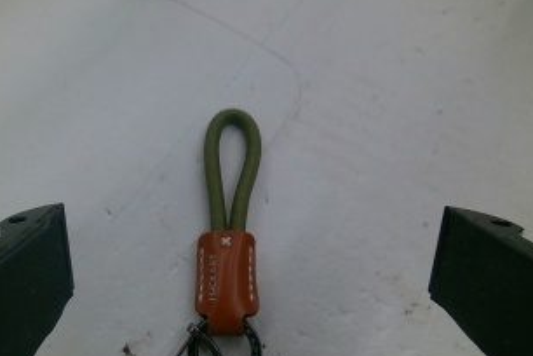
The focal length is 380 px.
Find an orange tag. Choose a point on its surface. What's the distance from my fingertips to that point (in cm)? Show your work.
Where the fingertips would meet: pixel (244, 224), depth: about 11.4 cm
Orange tag: pixel (227, 297), depth: about 14.2 cm
Forward = object depth - fingertip depth = 14.2 - 11.4 = 2.8 cm
Right of the fingertips: about -0.4 cm
Down from the fingertips: about 3.0 cm
Distance = sqrt(forward^2 + right^2 + down^2) = sqrt(2.8^2 + (-0.4)^2 + 3.0^2) = 4.1 cm
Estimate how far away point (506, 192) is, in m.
0.184
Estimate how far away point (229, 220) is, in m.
0.168
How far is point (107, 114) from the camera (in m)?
0.189
